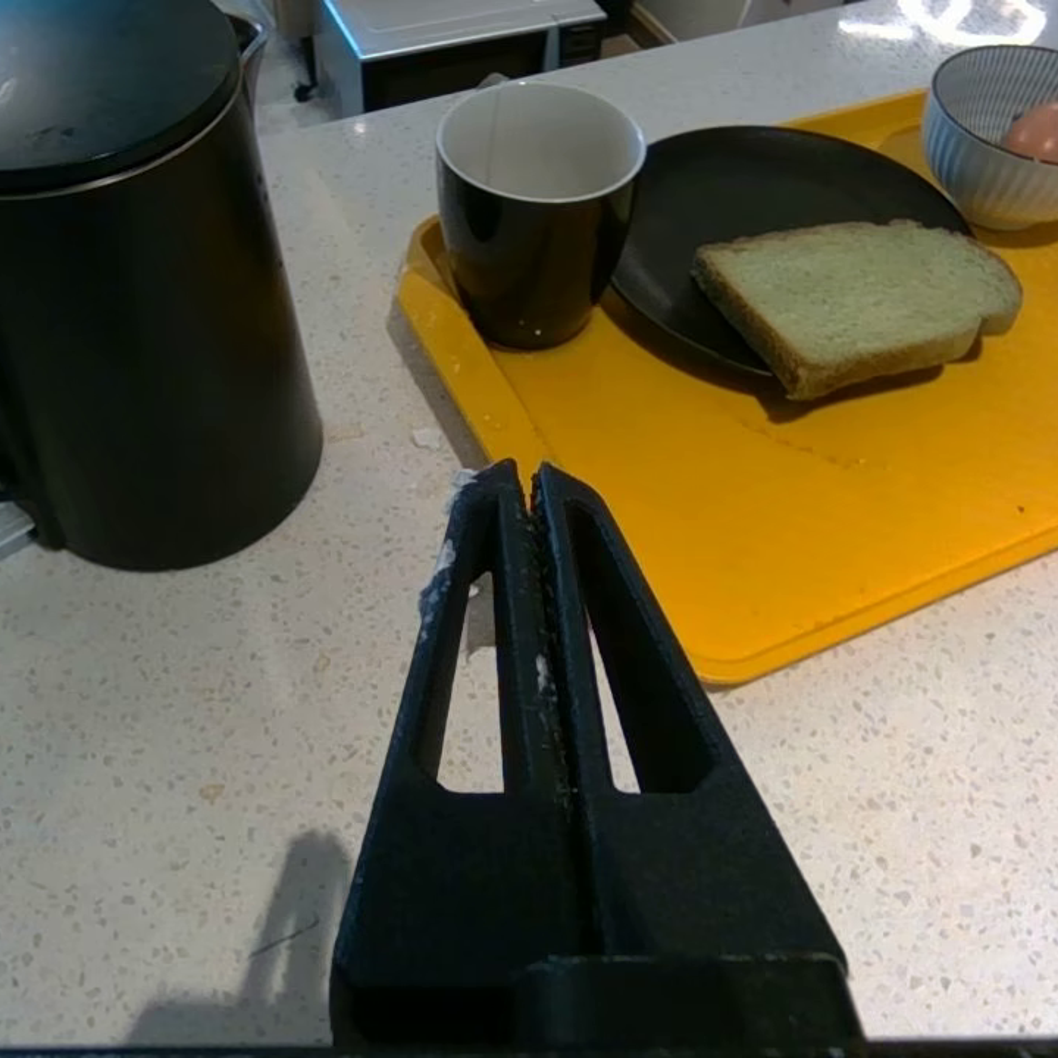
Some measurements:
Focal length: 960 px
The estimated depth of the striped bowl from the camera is 0.491 m.
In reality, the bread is 0.140 m wide.
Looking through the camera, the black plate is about 0.539 m away.
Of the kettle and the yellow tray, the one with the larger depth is the yellow tray.
